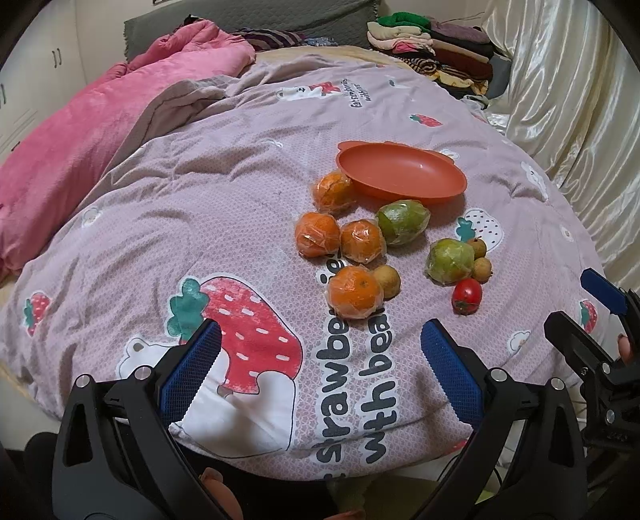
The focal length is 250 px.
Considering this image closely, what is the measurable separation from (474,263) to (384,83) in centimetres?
62.2

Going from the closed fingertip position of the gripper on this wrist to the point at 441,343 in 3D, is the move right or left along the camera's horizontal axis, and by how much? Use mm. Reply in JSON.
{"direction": "right", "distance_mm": 51}

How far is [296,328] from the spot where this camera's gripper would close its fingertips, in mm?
48

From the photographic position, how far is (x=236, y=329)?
0.166 meters

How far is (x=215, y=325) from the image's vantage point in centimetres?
10.3

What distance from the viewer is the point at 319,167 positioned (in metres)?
0.289

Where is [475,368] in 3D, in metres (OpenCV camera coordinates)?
(0.055, 0.040, 0.068)

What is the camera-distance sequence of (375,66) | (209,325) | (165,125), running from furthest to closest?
(375,66)
(165,125)
(209,325)

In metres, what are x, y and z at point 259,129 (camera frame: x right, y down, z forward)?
(-0.088, -0.185, 0.319)

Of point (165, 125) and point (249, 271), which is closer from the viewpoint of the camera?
point (249, 271)

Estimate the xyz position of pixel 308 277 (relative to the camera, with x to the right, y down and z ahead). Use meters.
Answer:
(-0.009, 0.017, 0.200)

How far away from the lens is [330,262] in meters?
0.212

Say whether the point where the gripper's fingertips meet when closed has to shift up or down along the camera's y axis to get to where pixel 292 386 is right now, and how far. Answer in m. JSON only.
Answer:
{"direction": "down", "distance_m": 0.051}

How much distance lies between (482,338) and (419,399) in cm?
8.0

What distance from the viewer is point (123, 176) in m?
0.254

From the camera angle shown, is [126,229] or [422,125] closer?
[126,229]

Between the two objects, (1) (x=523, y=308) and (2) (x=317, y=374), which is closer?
(2) (x=317, y=374)

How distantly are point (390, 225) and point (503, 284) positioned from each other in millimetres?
135

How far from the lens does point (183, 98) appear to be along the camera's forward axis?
1.068ft

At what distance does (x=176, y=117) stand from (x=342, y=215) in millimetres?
361

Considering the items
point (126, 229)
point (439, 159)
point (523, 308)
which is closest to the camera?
point (523, 308)

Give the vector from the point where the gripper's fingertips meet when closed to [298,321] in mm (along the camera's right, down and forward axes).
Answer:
(-15, 13, 45)

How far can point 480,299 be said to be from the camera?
178 mm

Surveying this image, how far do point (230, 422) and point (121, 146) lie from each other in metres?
0.377

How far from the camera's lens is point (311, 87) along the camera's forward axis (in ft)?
1.570

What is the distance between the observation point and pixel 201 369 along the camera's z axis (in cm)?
8.6

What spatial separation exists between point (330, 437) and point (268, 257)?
0.146m
